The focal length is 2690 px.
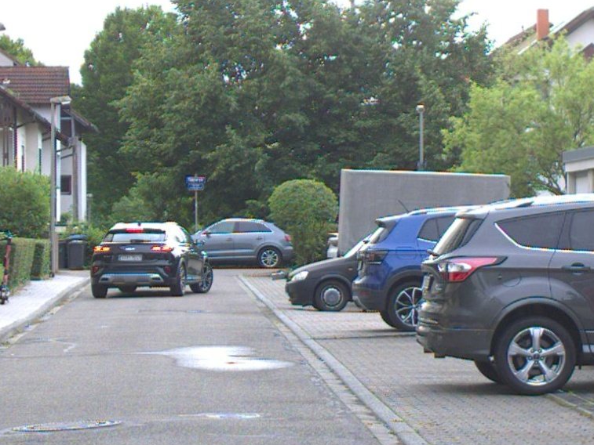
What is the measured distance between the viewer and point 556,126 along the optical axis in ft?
236

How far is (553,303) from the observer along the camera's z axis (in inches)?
908

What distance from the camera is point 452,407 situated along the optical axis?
21.2 meters

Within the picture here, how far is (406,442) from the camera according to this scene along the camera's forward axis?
18.1 metres

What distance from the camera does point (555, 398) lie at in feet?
72.9

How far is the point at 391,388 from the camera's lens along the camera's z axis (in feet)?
77.5

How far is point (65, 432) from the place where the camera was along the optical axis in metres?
18.6

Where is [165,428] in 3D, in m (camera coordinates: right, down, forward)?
(-0.92, 1.43, 18.72)

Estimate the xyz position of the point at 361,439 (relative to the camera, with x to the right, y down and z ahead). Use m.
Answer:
(0.43, 1.46, 18.19)

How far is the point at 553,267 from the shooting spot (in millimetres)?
23083

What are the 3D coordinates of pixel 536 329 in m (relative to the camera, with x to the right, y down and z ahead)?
(2.04, 0.91, 23.04)

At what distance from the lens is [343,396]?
22180 mm
